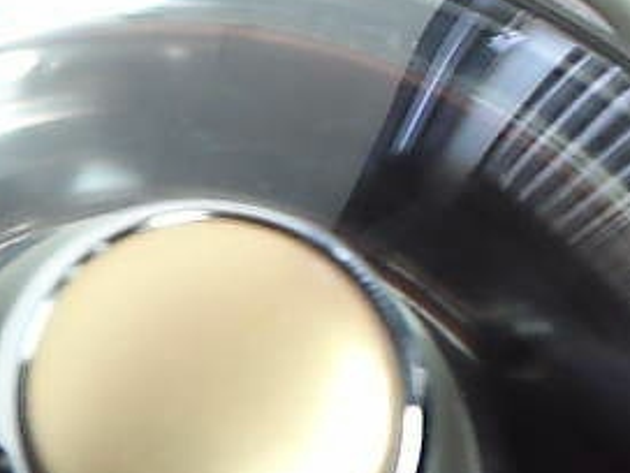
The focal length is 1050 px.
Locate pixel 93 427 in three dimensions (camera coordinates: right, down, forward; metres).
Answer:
(-0.024, 0.021, 0.115)

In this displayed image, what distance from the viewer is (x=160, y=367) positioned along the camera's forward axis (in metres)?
0.120

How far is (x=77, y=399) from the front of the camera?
0.116m

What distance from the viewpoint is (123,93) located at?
20.9 centimetres

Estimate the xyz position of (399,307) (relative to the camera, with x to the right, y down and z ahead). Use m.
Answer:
(0.010, 0.008, 0.129)

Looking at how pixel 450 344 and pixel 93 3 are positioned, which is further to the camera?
pixel 93 3

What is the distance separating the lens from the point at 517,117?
0.699 ft

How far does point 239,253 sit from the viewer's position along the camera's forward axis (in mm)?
126

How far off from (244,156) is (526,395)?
0.387 feet

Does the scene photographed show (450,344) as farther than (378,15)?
No

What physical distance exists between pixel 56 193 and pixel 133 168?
0.057 ft

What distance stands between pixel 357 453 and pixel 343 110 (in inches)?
4.33

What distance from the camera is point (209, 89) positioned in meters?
0.214

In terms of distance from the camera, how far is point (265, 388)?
12.1 cm

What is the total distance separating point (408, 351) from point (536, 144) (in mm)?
99

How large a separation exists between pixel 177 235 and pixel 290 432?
0.026 metres

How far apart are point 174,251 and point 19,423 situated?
2.6 cm

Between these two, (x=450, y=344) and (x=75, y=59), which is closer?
(x=450, y=344)

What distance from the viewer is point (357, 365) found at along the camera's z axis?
12.3 cm

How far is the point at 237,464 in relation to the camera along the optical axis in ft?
0.383

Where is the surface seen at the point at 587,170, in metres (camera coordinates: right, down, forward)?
(0.053, -0.013, 0.215)
